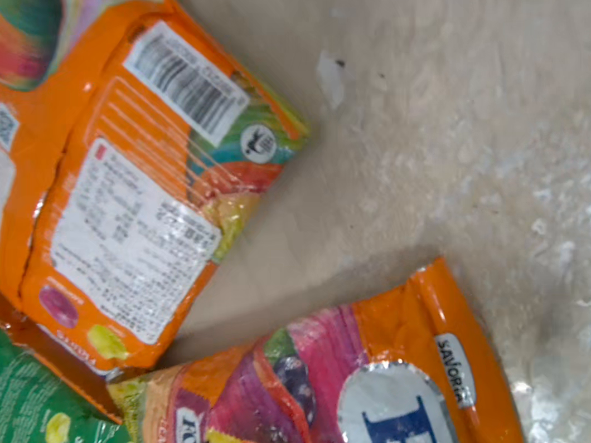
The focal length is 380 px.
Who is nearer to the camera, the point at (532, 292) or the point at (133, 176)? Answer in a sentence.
Of the point at (532, 292) and the point at (133, 176), the one in front from the camera's view is the point at (532, 292).

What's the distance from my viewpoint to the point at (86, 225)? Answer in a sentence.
The point at (86, 225) has a depth from the camera of 148 mm.

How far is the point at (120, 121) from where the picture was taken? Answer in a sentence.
Relative to the camera, the point at (120, 121) sits at a depth of 135 mm.

